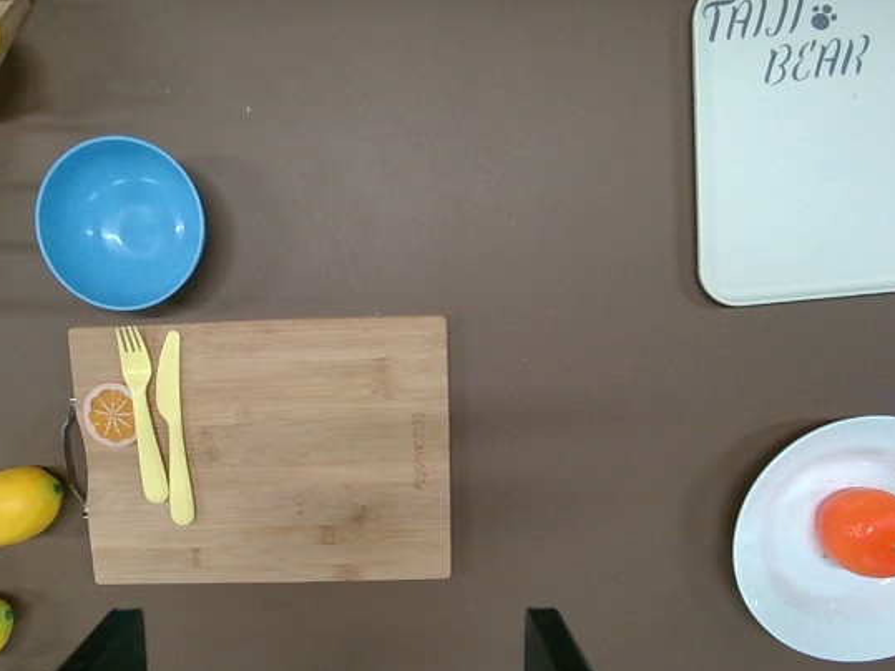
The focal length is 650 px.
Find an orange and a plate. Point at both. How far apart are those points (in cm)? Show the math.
Orange: pixel (862, 530), depth ≈ 52.8 cm
Plate: pixel (786, 573), depth ≈ 58.4 cm
Offset in the image plane ≈ 5.9 cm
Depth offset = 58.4 − 52.8 = 5.6 cm
Total distance = √(offset in the image plane² + depth offset²) = √(5.9² + 5.6²) = 8.1 cm
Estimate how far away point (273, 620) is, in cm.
60.3
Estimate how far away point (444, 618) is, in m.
0.598
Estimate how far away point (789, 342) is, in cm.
55.6
